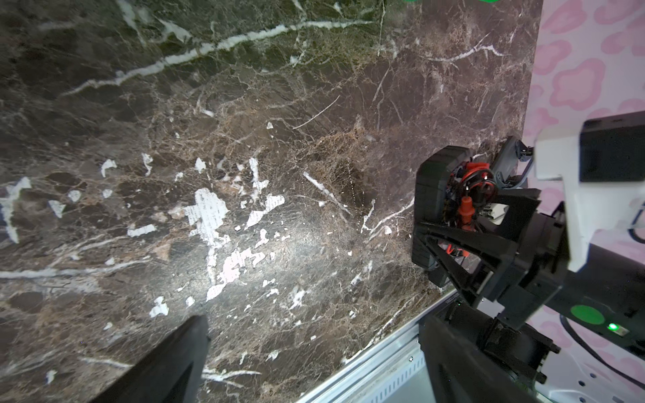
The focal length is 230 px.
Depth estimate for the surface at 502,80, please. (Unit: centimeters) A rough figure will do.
40 cm

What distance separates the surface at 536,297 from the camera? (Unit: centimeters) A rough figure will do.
16 cm

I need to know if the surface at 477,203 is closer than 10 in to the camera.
Yep

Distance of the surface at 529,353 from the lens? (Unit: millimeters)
353 mm

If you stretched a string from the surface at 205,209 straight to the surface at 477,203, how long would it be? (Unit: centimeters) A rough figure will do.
25 cm

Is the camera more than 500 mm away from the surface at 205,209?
Nope

